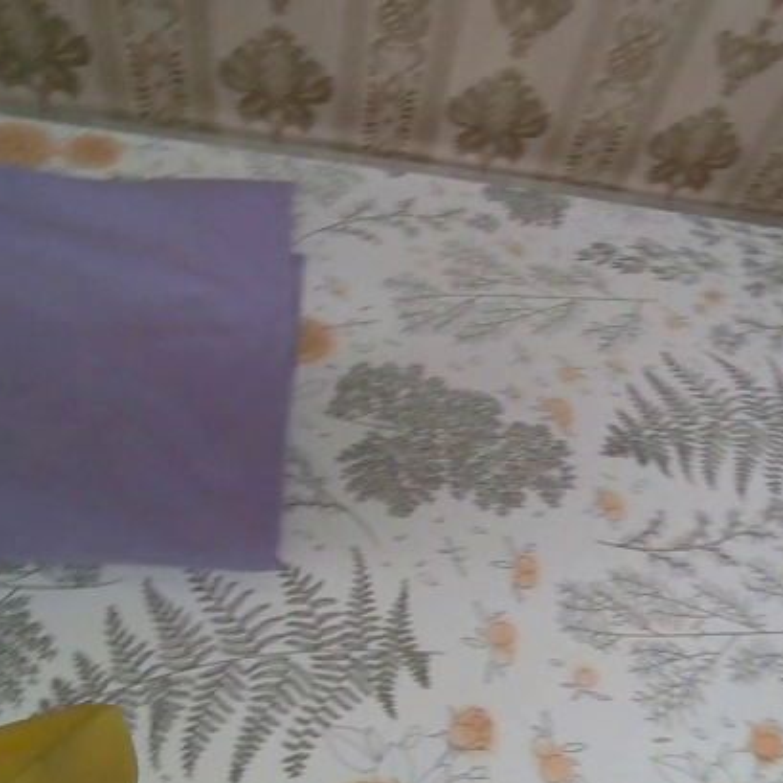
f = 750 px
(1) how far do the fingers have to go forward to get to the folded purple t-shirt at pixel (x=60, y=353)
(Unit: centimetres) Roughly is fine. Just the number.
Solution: 25
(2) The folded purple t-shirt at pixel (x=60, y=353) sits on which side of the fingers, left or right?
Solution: left
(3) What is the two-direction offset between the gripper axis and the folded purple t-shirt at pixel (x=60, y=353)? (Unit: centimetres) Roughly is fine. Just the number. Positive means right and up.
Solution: (-19, -3)
